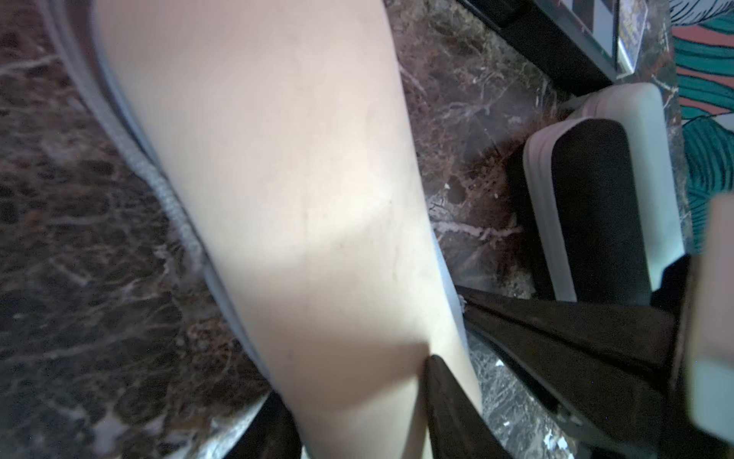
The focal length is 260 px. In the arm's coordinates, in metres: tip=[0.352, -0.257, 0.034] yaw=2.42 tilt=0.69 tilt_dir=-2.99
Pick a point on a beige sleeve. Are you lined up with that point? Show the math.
Beige sleeve: pixel (263, 91)
Where the gripper would land if lowered straight down: (360, 368)
Offset right in the image ≈ -0.038 m
Offset up in the image ≈ 0.076 m
Image right, in the arm's axes = (cos(yaw), sin(yaw)) = (cos(2.42), sin(2.42)) = (-0.751, 0.661)
Image up, in the arm's axes = (-sin(yaw), cos(yaw)) = (-0.661, -0.751)
Move = offset right × image right + offset up × image up = -0.038 × (-0.751, 0.661) + 0.076 × (-0.661, -0.751) = (-0.022, -0.082) m
Goal = tip + move = (0.352, -0.257) + (-0.022, -0.082) = (0.330, -0.339) m
Length of the move = √((-0.022)² + (-0.082)²) = 0.085 m
Lined up (within 0.02 m)? 0.085 ≥ 0.02, so no
